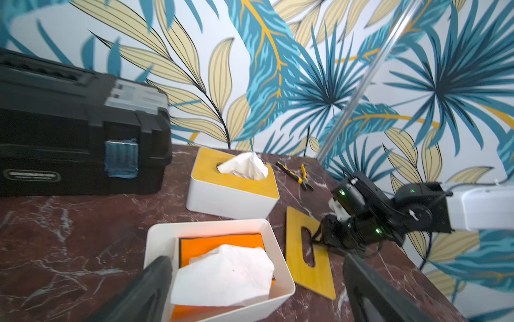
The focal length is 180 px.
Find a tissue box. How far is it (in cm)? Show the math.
Pixel: (231, 196)
Edges: (191, 177), (278, 194)
Size in pixels = √((278 − 191)² + (194 − 177)²) = 89 px
Physical size ≈ 20.7 cm
Depth = focal length × physical size / size in pixels = 180 × 20.7 / 89 = 41.9 cm
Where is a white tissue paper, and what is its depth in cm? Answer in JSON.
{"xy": [225, 277], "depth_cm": 25.9}
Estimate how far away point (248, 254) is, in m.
0.28
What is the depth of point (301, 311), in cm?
34.8
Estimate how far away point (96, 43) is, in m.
0.42
